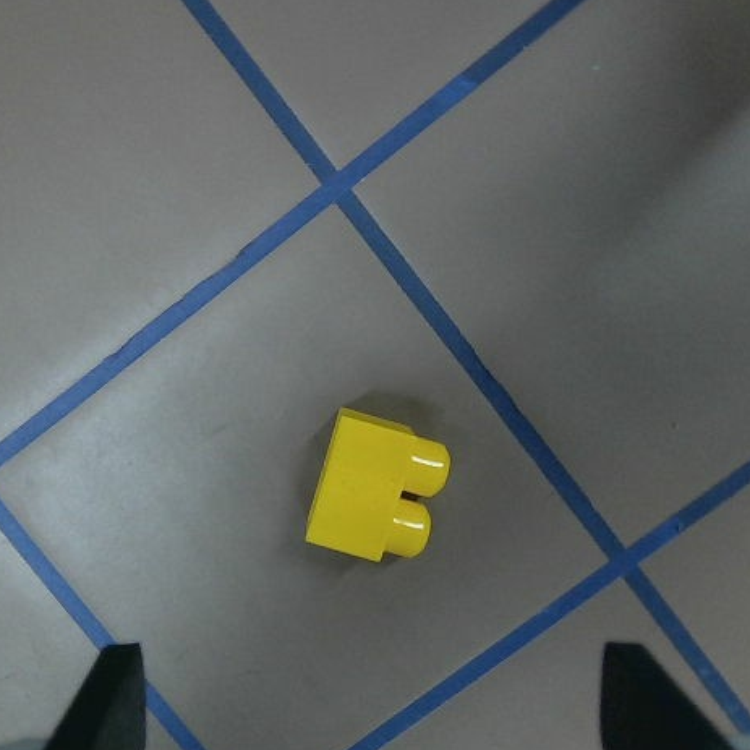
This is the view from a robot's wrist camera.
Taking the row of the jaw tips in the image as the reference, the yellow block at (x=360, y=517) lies above it.
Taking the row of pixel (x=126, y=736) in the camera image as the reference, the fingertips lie above it.
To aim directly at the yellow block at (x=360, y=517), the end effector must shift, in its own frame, down.
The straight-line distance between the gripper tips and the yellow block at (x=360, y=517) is 0.193 m.
